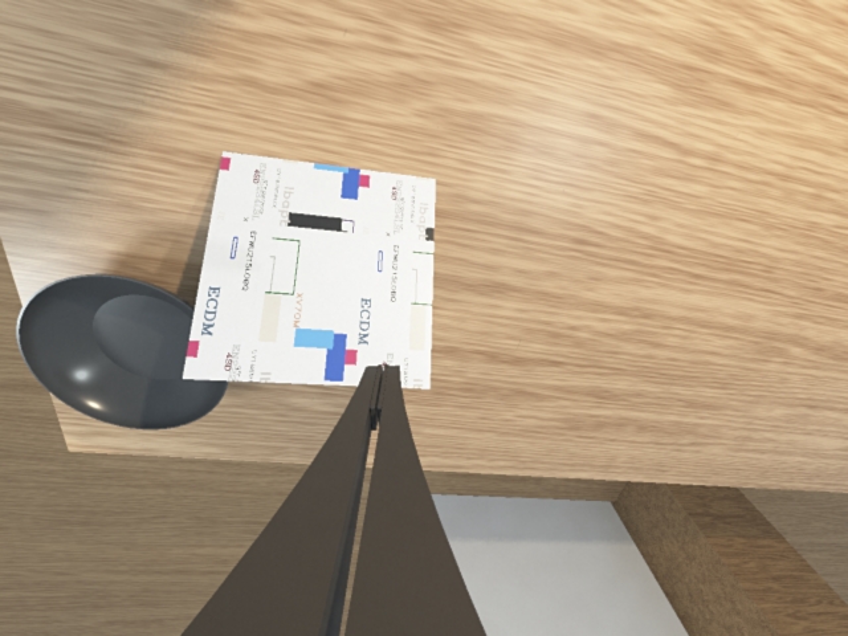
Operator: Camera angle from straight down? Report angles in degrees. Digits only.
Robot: 30
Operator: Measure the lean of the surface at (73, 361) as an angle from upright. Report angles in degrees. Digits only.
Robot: 48
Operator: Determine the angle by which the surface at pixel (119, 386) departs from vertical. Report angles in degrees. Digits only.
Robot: 51
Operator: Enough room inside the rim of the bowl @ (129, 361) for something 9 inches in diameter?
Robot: No
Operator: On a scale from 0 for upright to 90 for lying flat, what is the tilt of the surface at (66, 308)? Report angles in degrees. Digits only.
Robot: 49
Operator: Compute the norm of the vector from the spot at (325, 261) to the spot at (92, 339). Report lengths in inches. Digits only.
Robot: 9
